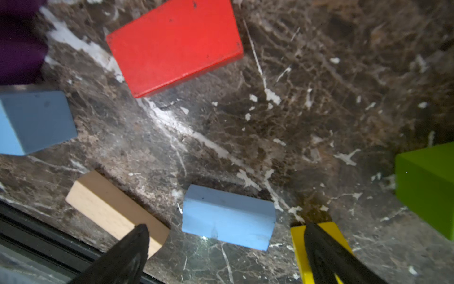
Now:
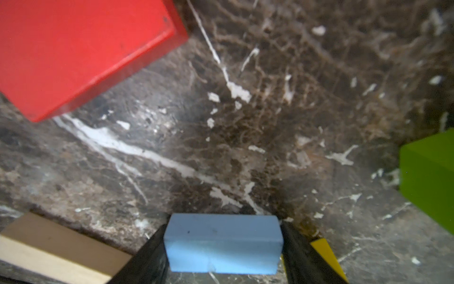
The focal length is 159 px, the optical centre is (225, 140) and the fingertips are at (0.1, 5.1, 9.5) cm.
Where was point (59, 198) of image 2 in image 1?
[120, 162]
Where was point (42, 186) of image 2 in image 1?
[111, 150]
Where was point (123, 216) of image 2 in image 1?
[163, 185]
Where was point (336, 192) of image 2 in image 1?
[341, 189]
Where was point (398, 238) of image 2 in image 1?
[395, 243]
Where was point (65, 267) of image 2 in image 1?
[114, 217]
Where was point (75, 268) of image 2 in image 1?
[121, 220]
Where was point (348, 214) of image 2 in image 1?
[350, 211]
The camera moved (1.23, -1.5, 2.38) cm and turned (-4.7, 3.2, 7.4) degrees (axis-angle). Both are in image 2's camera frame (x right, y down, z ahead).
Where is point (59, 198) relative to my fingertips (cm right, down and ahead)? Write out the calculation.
Same point in image 1: (120, 162)
Lens distortion: small
With the camera's turn undone = (120, 162) rotated by (4.7, -3.2, -7.4) degrees = (111, 164)
Shift in x = 111 − 59 = 52 px
Pixels from centre = 111 − 225 = -114 px
Depth = (focal length × move right − pixels from centre × move ahead) / shift = (159 × 1.23 − (-114) × 2.38) / 52 = (195.57 − (-271.32)) / 52 = 466.89 / 52 = 9.0 cm
Right of the camera ≈ -9.4 cm
Down from the camera ≈ 3.1 cm
From the fingertips = (right, down, depth) − fingertips = (-9.4, 3.1, 9.0) − (0.1, 5.1, 9.5) = (-9.5, -2.0, -0.5) cm
Between the fingers? no
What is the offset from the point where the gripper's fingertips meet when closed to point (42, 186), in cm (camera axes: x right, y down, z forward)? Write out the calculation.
Same point in image 1: (111, 150)
Lens distortion: small
With the camera's turn undone = (111, 150) rotated by (4.7, -3.2, -7.4) degrees = (99, 153)
Shift in x = 99 − 42 = 57 px
Pixels from centre = 99 − 225 = -126 px
Depth = (focal length × move right − pixels from centre × move ahead) / shift = (159 × 1.23 − (-126) × 2.38) / 57 = (195.57 − (-299.88)) / 57 = 495.45 / 57 = 8.7 cm
Right of the camera ≈ -10.1 cm
Down from the camera ≈ 2.3 cm
From the fingertips = (right, down, depth) − fingertips = (-10.1, 2.3, 8.7) − (0.1, 5.1, 9.5) = (-10.2, -2.8, -0.8) cm
Between the fingers? no
